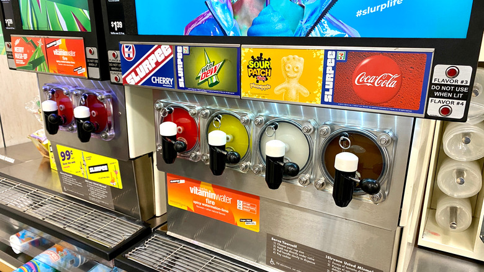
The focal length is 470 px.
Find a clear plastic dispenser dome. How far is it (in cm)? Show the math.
Pixel: (460, 178)
Edge pixels: (437, 175), (481, 181)
Size in pixels = √((481 - 437)² + (181 - 175)²) = 44 px
Real size ≈ 11.0 cm
Distance from the camera = focal length × real size / size in pixels = 470 × 11.0 / 44 = 117.5 cm
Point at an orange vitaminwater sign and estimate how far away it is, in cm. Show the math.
Pixel: (215, 202)
Edge pixels: (167, 185), (258, 217)
Size in pixels = √((258 - 167)² + (217 - 185)²) = 96 px
Real size ≈ 21.4 cm
Distance from the camera = focal length × real size / size in pixels = 470 × 21.4 / 96 = 104.8 cm
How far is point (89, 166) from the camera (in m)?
1.276
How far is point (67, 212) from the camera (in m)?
1.261
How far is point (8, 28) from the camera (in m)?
1.221
